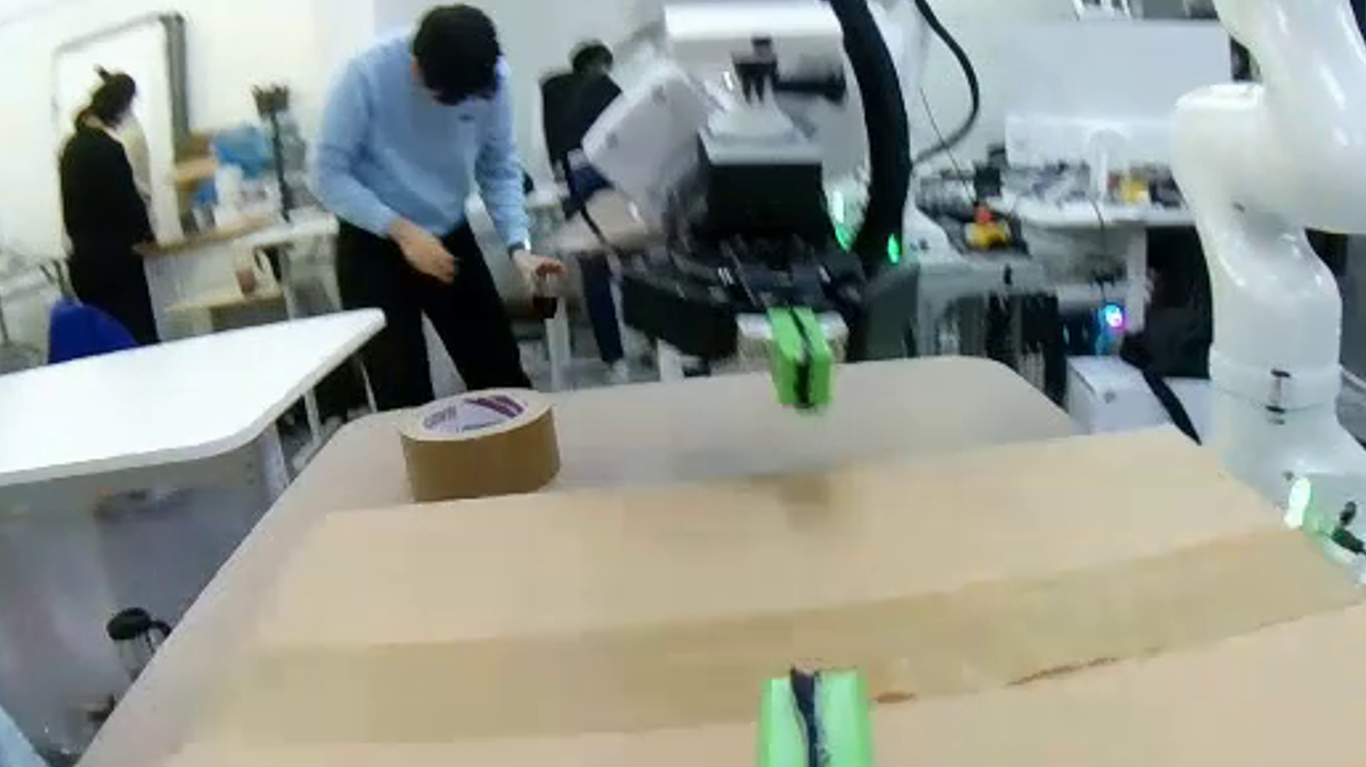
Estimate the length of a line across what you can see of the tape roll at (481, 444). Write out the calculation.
Real size ≈ 10.7 cm
Edges: (403, 453), (556, 436)
Size in the image = sqrt((556 - 403)^2 + (453 - 436)^2) = 154 px
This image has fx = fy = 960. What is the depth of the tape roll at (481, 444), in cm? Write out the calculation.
Depth = focal length * real size / size in the image = 960 * 10.7 / 154 = 66.7 cm
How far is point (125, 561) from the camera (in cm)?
268.5
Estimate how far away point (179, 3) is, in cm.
439.0
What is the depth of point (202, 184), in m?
4.711
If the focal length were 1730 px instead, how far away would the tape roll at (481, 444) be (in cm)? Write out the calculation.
Depth = focal length * real size / size in the image = 1730 * 10.7 / 154 = 120.2 cm
